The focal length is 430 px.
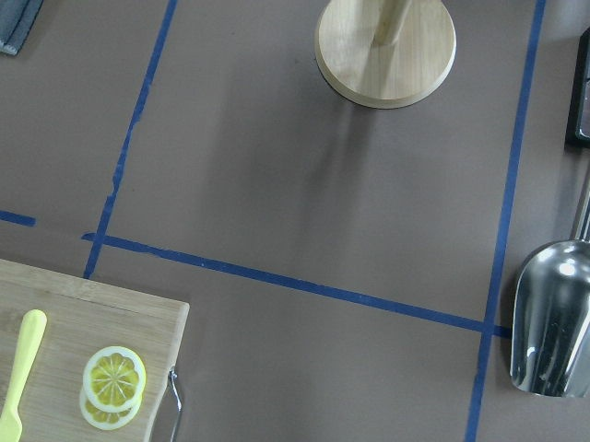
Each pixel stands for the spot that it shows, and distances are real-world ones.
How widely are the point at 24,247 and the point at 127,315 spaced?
140 mm

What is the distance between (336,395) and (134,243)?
255 millimetres

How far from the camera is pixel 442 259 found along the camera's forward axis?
1.406 ft

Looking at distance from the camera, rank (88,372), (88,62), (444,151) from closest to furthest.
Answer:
(88,372), (444,151), (88,62)

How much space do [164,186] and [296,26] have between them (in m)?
0.23

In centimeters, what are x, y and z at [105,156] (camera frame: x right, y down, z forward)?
(-20.5, -6.9, 45.9)

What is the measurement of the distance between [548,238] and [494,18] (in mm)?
249

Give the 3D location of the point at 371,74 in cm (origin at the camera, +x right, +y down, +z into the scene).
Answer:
(8.0, -15.5, 45.2)

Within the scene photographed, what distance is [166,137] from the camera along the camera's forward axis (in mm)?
460

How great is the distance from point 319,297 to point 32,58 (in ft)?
1.37

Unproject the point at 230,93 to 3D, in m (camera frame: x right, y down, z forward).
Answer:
(-0.072, -0.138, 0.466)

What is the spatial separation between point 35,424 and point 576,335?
506mm

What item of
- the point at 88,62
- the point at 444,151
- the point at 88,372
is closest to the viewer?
the point at 88,372

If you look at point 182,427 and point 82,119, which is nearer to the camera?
point 182,427

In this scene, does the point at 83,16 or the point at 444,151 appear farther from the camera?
the point at 83,16

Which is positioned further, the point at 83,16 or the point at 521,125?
the point at 83,16

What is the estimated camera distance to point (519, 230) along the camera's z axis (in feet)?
1.41

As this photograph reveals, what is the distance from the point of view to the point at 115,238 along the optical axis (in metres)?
0.44

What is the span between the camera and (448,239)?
1.416 ft

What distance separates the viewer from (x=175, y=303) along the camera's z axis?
41.7cm

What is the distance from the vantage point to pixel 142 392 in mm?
399

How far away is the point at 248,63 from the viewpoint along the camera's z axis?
1.548 feet

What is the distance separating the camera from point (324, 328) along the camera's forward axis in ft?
1.38
